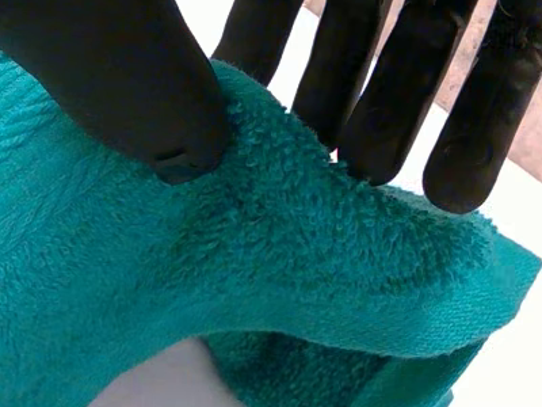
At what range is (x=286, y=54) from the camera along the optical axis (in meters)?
0.49

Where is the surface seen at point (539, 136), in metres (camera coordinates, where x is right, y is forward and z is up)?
(0.287, 0.554, 0.072)

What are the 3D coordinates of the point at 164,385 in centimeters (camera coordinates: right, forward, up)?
(-3.7, 19.0, -6.4)

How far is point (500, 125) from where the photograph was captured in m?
0.11

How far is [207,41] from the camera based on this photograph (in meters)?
0.43

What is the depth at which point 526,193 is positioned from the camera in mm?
514

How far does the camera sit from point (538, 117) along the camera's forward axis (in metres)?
0.55

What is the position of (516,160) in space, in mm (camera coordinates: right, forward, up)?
(271, 575, 47)

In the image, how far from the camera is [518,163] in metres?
0.57

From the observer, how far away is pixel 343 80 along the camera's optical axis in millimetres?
139

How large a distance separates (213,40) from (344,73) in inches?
12.65

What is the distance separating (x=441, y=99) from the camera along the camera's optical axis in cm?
59.8

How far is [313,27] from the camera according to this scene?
0.60 metres
